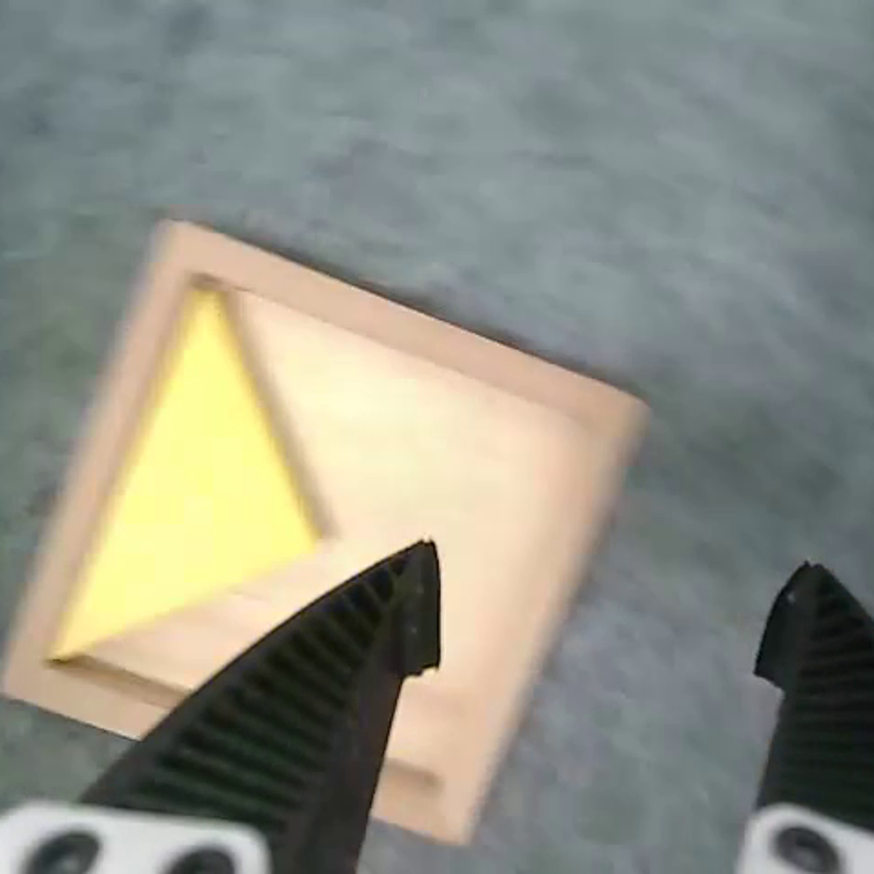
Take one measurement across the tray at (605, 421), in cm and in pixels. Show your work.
Actual size ≈ 12.6 cm
Edge pixels: (77, 451), (557, 629)
Size in the image = √((557 − 77)² + (629 − 451)²) = 512 px
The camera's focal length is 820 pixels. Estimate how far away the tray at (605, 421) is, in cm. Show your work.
Depth = focal length × actual size ÷ size in the image = 820 × 12.6 ÷ 512 = 20.2 cm
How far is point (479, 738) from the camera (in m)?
0.209
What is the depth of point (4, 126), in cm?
20.0
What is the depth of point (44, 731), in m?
0.210
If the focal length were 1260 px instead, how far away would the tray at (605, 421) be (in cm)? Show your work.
Depth = focal length × actual size ÷ size in the image = 1260 × 12.6 ÷ 512 = 31.0 cm
